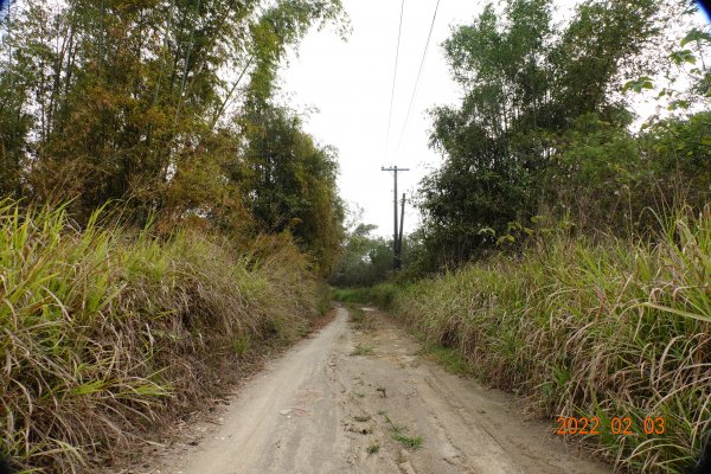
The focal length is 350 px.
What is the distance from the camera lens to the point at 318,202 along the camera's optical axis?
15.2 meters

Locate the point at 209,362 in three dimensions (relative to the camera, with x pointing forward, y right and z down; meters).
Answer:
(3.85, -1.59, 1.36)

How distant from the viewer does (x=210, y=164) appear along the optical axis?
20.6 ft

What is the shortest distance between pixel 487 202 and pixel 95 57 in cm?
892

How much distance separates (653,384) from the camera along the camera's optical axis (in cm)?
214

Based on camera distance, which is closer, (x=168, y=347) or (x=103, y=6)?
(x=168, y=347)

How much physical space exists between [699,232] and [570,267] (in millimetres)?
1172

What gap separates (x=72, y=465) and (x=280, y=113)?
548 inches

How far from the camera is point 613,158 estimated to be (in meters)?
5.40

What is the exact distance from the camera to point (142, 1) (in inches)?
214

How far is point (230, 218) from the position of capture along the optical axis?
721cm

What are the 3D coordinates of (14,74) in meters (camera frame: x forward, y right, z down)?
(5.98, -5.75, -2.75)

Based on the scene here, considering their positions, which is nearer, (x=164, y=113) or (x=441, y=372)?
(x=441, y=372)

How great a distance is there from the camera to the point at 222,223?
702cm

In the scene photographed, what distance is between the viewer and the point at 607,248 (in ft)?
12.2

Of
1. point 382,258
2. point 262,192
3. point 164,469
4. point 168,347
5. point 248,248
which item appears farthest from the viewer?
point 382,258

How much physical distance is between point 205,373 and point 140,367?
3.13 feet

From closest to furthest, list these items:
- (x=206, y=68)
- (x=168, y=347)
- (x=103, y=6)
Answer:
(x=168, y=347)
(x=103, y=6)
(x=206, y=68)

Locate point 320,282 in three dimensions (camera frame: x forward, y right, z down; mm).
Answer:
(19266, -1902, 2482)

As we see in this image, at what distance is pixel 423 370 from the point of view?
15.9 ft

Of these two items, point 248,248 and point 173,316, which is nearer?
point 173,316

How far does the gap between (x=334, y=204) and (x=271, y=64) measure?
11.6 m

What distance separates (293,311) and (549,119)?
28.9 ft
